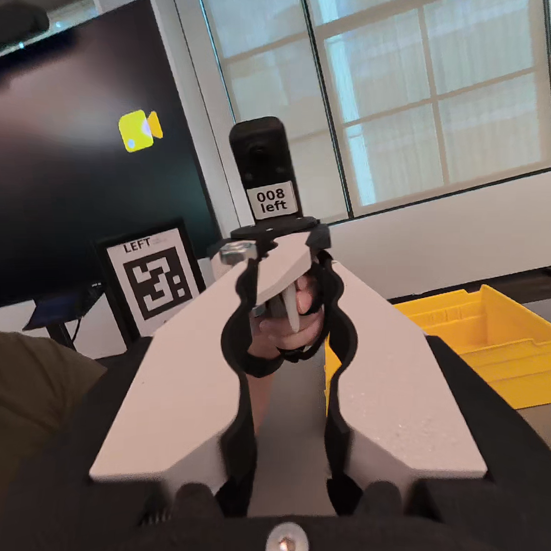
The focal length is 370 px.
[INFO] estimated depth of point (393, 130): 2.78 meters
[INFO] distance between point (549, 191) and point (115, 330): 3.52 meters
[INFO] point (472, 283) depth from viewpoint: 2.86 meters
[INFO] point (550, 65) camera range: 2.51 meters
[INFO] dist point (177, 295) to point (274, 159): 0.76 meters
